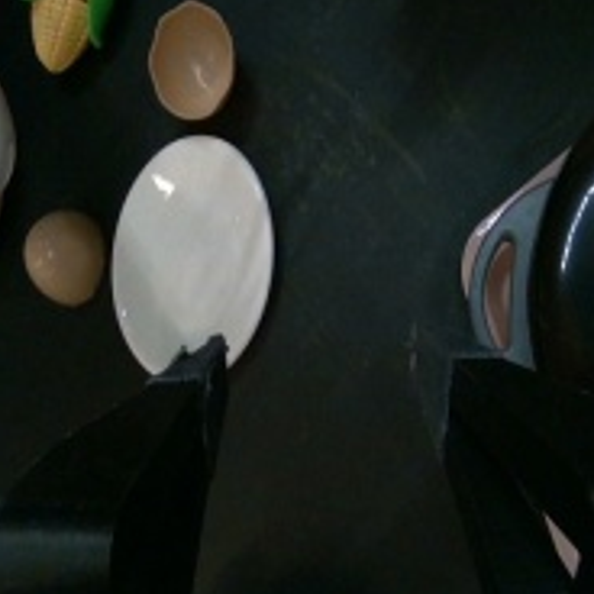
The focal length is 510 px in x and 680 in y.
distance from camera to the brown egg seen at [62, 259] = 28.7 centimeters.
distance from camera to the point at [389, 227] = 24.1 centimeters.
distance from camera to the black table seen at [366, 140] = 24.9 centimeters.
distance from camera to the point at [24, 437] = 32.7 centimeters.
distance from camera to the open tan shell cup seen at [192, 59] = 26.6 centimeters.
distance from camera to the point at [340, 482] = 23.9 centimeters.
the point at [353, 379] depth value = 24.1 centimeters.
the point at [498, 108] observed depth = 22.6 centimeters.
